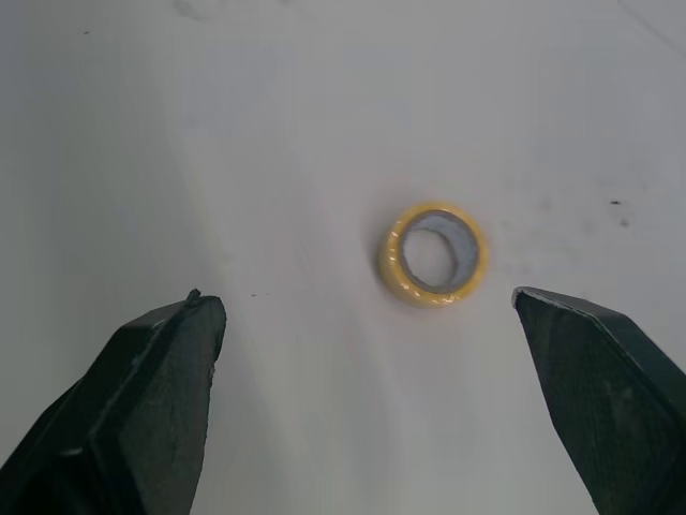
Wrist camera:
<question>Let's figure out how wide the yellow tape roll seen at x=444, y=219 is. A rough figure will do.</question>
<answer>5 cm</answer>
<question>Depth estimate for the yellow tape roll seen at x=444, y=219, please. A rough figure will do.</question>
<answer>19 cm</answer>
